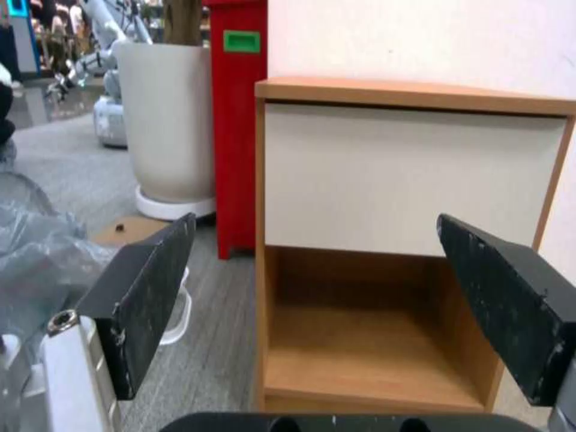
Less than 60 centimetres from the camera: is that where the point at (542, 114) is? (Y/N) Y
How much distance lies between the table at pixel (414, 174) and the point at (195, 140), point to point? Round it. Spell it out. seventy-seven centimetres
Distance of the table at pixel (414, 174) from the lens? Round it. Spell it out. thirty-seven centimetres
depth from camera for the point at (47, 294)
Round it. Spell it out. fifty-eight centimetres
